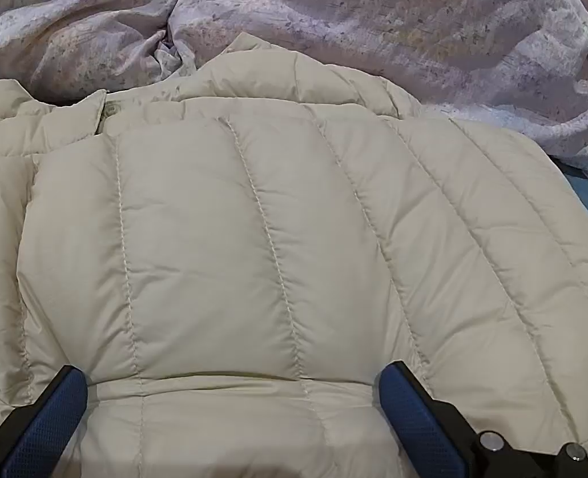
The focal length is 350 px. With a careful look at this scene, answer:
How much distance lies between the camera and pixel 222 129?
0.469ft

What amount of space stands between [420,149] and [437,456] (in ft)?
0.46

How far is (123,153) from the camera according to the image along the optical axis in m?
0.13

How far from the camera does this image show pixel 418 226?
0.430ft

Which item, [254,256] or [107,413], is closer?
[107,413]

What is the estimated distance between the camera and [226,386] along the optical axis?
9.3 centimetres

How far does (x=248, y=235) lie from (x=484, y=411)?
0.319ft

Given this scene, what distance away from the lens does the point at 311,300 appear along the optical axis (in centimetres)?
10.8

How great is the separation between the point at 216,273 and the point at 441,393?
0.08m

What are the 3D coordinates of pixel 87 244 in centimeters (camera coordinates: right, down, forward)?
(-6.7, 0.1, 10.1)

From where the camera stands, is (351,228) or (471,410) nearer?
(471,410)

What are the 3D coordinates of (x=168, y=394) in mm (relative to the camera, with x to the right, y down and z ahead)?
(-35, 44, 88)

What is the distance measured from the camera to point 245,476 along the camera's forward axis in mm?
70

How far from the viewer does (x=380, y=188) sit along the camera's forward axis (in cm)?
13.9

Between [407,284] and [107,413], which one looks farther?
[407,284]

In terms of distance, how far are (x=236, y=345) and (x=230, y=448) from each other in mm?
30

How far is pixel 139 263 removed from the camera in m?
0.10

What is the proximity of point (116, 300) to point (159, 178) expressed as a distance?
48 millimetres

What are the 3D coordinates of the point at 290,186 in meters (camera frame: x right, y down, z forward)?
(-0.001, -0.019, 0.130)

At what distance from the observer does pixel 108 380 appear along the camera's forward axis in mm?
87
